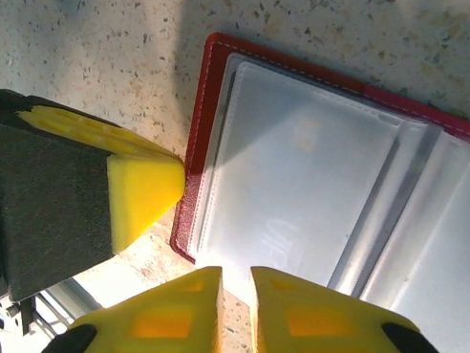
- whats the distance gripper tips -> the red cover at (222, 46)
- 3.3 in
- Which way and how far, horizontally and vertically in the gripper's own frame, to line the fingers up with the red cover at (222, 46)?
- left 0.2 in, then up 1.7 in
